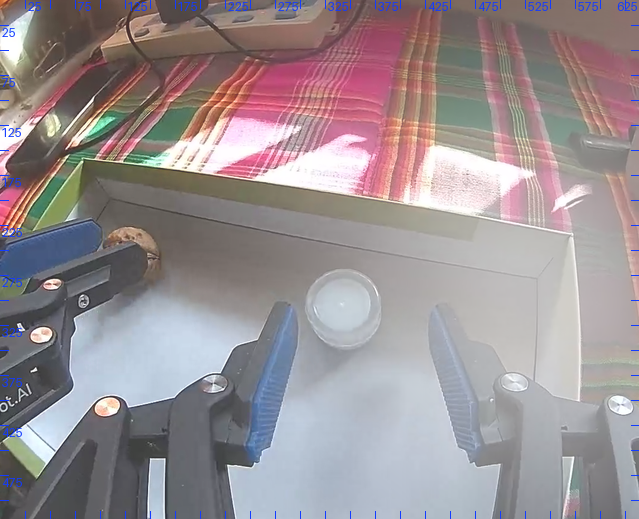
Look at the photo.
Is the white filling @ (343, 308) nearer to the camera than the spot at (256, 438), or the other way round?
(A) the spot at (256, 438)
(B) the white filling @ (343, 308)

A

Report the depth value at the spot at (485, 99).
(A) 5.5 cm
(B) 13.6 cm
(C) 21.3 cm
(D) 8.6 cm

C

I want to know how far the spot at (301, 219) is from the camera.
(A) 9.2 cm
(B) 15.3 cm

B

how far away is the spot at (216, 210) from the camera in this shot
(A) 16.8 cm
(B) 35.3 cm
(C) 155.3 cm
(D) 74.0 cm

A

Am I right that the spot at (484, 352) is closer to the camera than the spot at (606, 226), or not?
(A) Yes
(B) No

A

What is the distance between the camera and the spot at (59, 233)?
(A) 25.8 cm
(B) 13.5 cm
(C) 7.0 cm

B

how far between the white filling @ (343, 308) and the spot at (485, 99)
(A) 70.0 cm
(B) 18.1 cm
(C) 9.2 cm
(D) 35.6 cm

B

